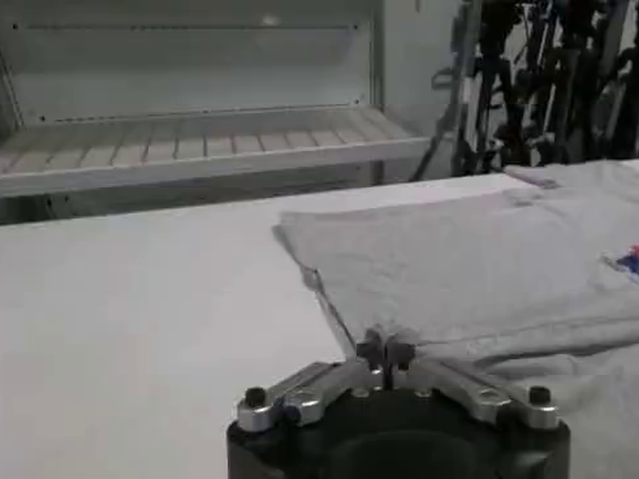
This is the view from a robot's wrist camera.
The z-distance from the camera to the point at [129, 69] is 1.08 metres.
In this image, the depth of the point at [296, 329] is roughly 0.32 metres.
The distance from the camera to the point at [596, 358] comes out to 0.27 metres.
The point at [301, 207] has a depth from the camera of 0.50 metres.
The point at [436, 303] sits 0.34 metres from the camera.
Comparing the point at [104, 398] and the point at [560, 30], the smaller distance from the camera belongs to the point at [104, 398].
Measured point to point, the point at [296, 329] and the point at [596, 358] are 0.21 metres apart.
